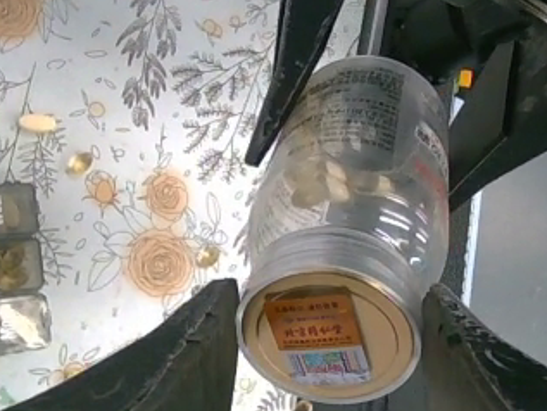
Q: Is point x=534, y=294 or is point x=539, y=11 the farther one from the camera? Tell me briefly.
A: That would be point x=534, y=294.
Q: Distance of point x=140, y=375 relative to point x=221, y=149 in centimeters? Tell me briefly.
A: Looks like 35.5 cm.
Q: Which is at a greater distance from the camera, point x=140, y=375 or point x=221, y=149? Tell me briefly.
A: Point x=221, y=149.
Q: Now find how far point x=539, y=11 is from point x=534, y=294. [centimeters] Tell me briefly.
A: About 39.7 cm.
